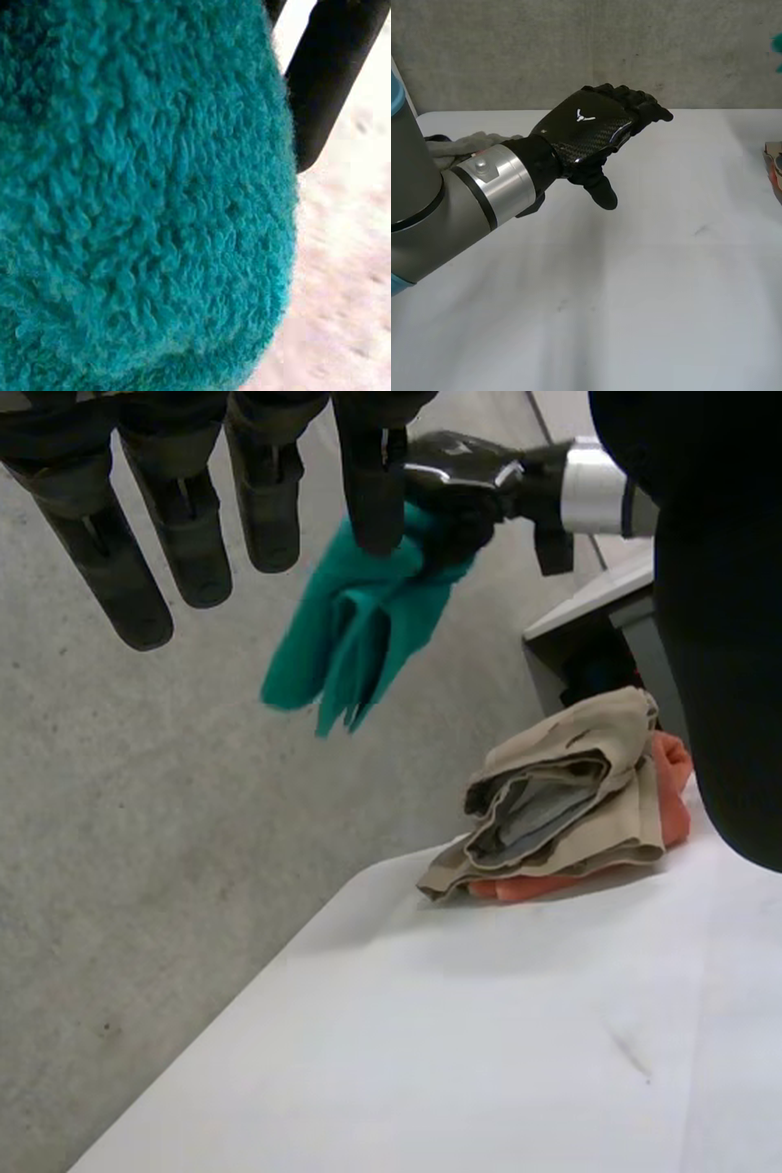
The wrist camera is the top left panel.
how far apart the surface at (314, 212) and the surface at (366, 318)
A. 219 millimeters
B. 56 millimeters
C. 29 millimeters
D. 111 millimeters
D
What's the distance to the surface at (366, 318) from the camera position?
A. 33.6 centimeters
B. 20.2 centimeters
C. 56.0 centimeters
C
